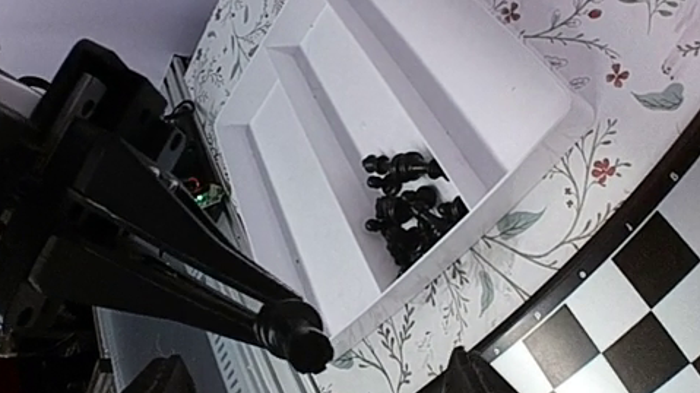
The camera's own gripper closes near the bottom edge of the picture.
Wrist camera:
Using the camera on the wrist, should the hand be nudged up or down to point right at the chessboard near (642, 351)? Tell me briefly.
Should be down.
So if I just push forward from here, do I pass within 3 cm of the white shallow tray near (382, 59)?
Nope.
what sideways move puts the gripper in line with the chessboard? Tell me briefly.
Around 14.7 cm to the right.
